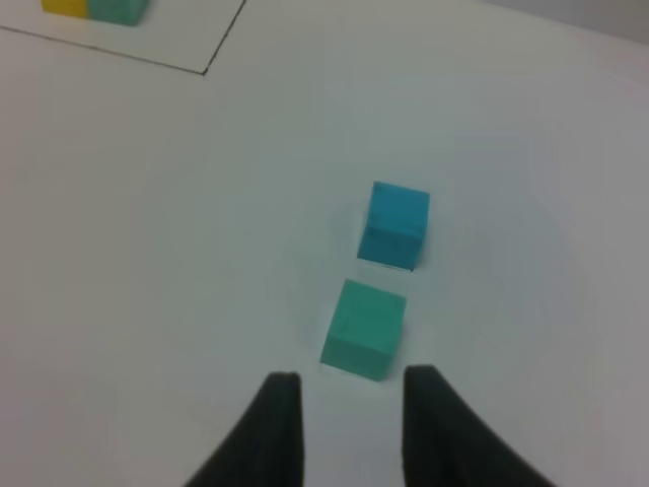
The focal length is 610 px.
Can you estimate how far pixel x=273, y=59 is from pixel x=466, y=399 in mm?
349 mm
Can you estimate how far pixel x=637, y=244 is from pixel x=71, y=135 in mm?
441 mm
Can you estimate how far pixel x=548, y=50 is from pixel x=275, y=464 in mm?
635 mm
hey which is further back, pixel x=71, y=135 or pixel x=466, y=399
pixel x=71, y=135
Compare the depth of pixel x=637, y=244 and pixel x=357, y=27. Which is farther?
pixel x=357, y=27
